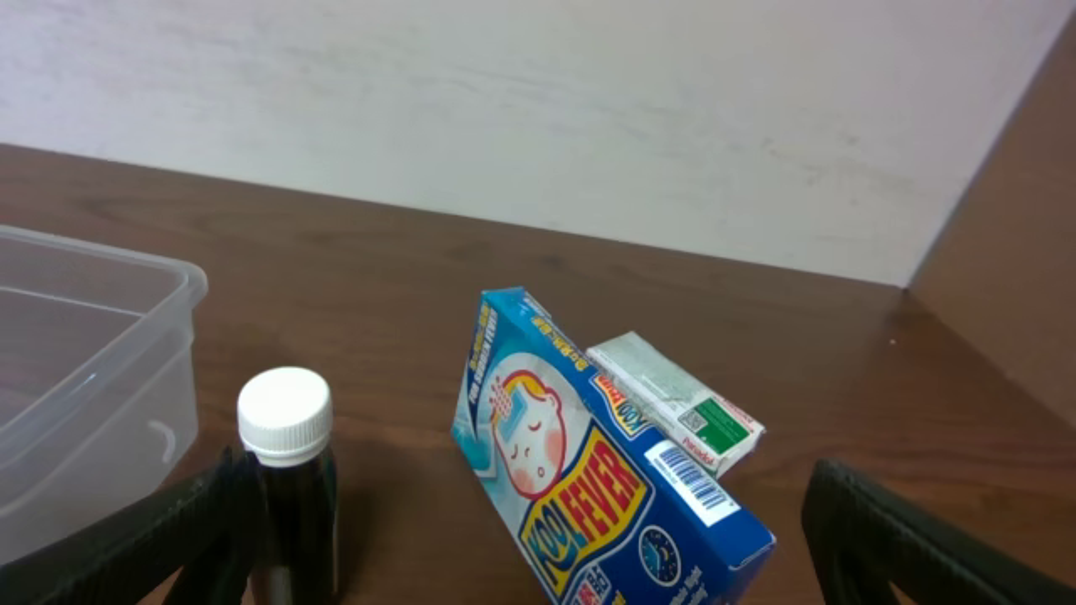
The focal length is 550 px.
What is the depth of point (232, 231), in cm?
49.2
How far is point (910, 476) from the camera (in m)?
0.376
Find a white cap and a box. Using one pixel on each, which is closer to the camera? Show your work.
White cap: pixel (286, 402), depth ≈ 17.9 cm
Box: pixel (632, 531), depth ≈ 20.6 cm
Comparison: 17.9 < 20.6
Closer: white cap
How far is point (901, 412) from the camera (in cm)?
44.2
